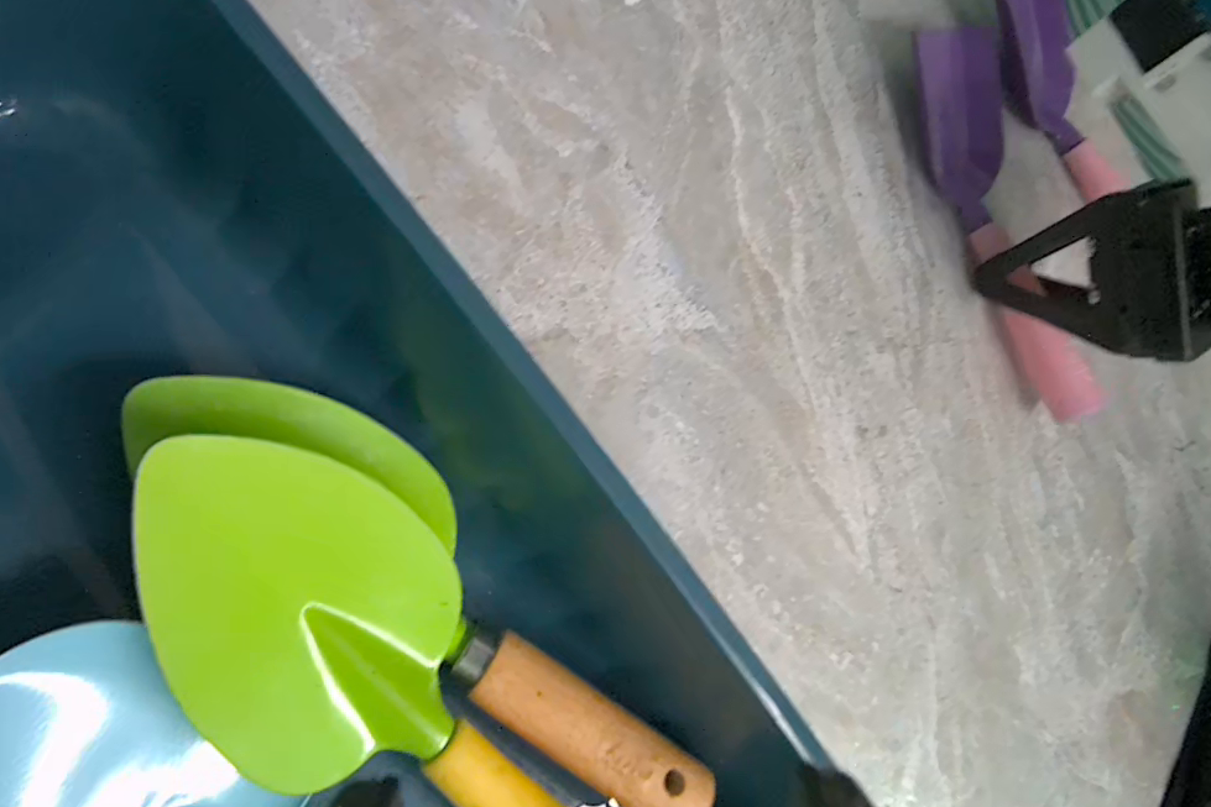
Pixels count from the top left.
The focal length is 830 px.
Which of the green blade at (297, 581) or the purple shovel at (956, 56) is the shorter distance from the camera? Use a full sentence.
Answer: In the depth comparison of the green blade at (297, 581) and the purple shovel at (956, 56), the closer one is the green blade.
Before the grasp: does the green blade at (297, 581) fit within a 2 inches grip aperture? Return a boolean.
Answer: false
